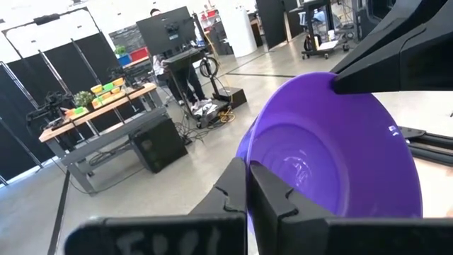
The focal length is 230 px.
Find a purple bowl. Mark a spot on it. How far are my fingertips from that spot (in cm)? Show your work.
Where the fingertips would meet: pixel (249, 169), depth: about 11.0 cm
Purple bowl: pixel (323, 137), depth: about 16.0 cm
Forward = object depth - fingertip depth = 16.0 - 11.0 = 5.0 cm
Right of the fingertips: about 5.6 cm
Down from the fingertips: about -1.4 cm
Straight-line distance = sqrt(forward^2 + right^2 + down^2) = sqrt(5.0^2 + 5.6^2 + (-1.4)^2) = 7.6 cm
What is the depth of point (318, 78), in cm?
14.1
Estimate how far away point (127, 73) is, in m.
2.756
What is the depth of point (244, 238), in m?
0.037
